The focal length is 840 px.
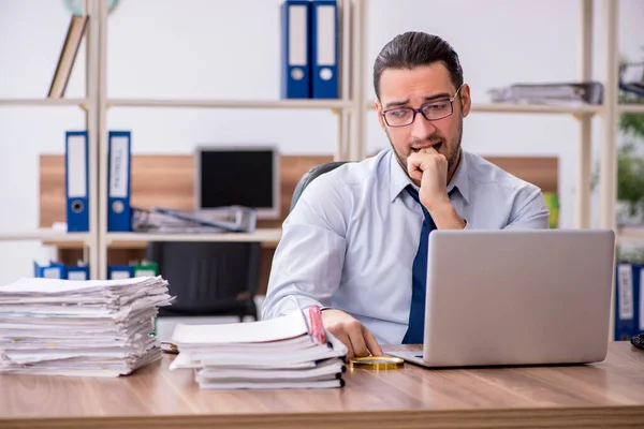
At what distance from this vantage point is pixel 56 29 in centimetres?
543

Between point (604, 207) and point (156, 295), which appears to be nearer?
point (156, 295)

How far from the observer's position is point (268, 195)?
4.86 meters

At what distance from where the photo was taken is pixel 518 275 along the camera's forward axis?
4.32 feet

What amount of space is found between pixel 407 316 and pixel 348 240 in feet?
0.74

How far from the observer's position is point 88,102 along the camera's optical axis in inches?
114

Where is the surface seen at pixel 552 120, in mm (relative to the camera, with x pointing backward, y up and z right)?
(-5660, 629, 1542)

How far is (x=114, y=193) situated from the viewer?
2955 mm

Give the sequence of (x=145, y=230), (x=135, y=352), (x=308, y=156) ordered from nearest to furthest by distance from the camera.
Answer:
(x=135, y=352), (x=145, y=230), (x=308, y=156)

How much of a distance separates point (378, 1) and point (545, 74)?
4.03ft

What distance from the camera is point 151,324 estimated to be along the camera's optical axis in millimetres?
1442

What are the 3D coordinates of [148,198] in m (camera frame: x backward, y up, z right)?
(-4.96, 0.09, -1.02)

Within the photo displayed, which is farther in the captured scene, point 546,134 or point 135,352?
point 546,134

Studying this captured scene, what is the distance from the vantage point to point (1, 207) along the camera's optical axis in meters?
5.42

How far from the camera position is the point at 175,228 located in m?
3.07

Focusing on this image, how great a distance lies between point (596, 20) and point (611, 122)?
8.82 ft

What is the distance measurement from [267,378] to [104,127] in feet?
6.33

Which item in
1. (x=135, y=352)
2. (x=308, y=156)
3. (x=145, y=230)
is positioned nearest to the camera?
(x=135, y=352)

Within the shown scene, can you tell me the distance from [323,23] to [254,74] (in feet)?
8.84

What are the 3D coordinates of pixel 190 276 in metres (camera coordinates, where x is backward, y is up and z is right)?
(-4.36, -0.32, -0.68)

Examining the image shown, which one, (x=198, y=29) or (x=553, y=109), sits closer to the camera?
(x=553, y=109)

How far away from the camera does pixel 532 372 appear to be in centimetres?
133

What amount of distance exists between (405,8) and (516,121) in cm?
107
